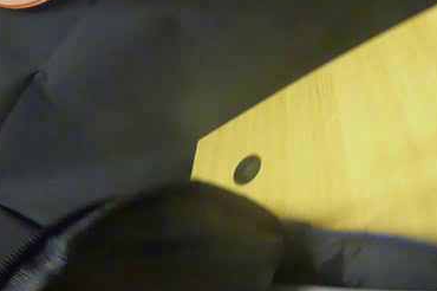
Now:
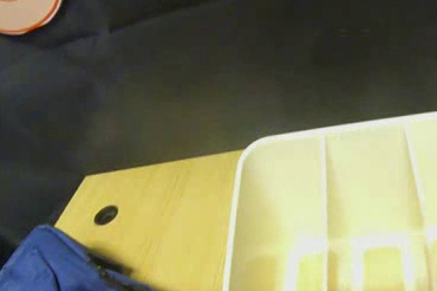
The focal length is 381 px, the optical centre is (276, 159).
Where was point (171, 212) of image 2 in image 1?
[343, 132]
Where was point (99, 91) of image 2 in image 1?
[188, 19]
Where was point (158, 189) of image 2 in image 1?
[301, 116]
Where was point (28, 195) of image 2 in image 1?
[137, 187]
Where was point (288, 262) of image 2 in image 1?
out of view
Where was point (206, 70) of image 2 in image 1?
out of view
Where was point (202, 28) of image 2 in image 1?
out of view
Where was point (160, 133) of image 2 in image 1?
[280, 49]
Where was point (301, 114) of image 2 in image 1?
out of view
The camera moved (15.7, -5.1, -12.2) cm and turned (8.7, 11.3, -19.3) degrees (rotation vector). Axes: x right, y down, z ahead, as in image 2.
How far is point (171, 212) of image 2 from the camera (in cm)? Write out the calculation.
Match in image 1: (343, 132)
Lens distortion: too large to triangulate
Estimated depth ≈ 59.4 cm
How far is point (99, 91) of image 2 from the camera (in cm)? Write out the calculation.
Match in image 1: (188, 19)
Lens distortion: too large to triangulate
Estimated depth ≈ 58.4 cm
